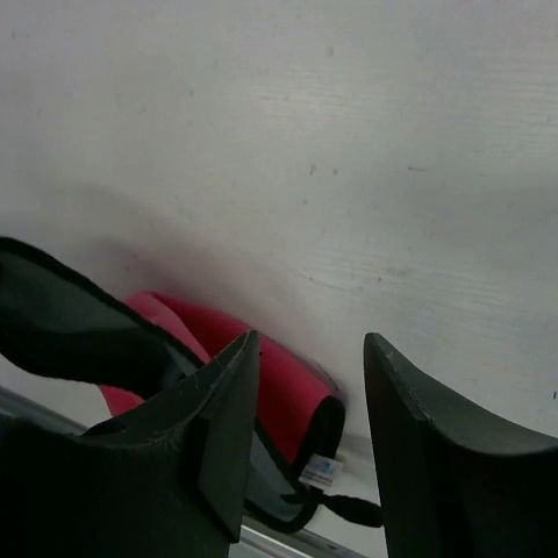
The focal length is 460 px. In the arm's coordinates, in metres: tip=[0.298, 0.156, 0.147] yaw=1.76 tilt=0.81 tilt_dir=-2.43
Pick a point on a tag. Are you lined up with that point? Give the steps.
Tag: at (322, 470)
Going straight down, the gripper lands at: (420, 277)
Error right in the image ≈ -0.061 m
Error up in the image ≈ -0.139 m
Image right, in the arm's axes = (cos(yaw), sin(yaw)) = (cos(1.76), sin(1.76)) = (-0.188, 0.982)
Image up, in the arm's axes = (-sin(yaw), cos(yaw)) = (-0.982, -0.188)
Move = error right × image right + error up × image up = -0.061 × (-0.188, 0.982) + (-0.139) × (-0.982, -0.188) = (0.148, -0.034) m
Goal = tip + move = (0.298, 0.156) + (0.148, -0.034) = (0.446, 0.122) m
Length of the move = √(0.148² + (-0.034)²) = 0.152 m
Lined up (within 0.02 m)? 0.152 ≥ 0.02, so no
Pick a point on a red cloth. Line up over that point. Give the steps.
Red cloth: at (294, 390)
Going straight down, the gripper lands at: (420, 277)
Error right in the image ≈ -0.076 m
Error up in the image ≈ -0.078 m
Image right, in the arm's axes = (cos(yaw), sin(yaw)) = (cos(1.76), sin(1.76)) = (-0.188, 0.982)
Image up, in the arm's axes = (-sin(yaw), cos(yaw)) = (-0.982, -0.188)
Move = error right × image right + error up × image up = -0.076 × (-0.188, 0.982) + (-0.078) × (-0.982, -0.188) = (0.091, -0.060) m
Goal = tip + move = (0.298, 0.156) + (0.091, -0.060) = (0.389, 0.096) m
Length of the move = √(0.091² + (-0.060)²) = 0.109 m
Lined up already (within 0.02 m)? 0.109 ≥ 0.02, so no
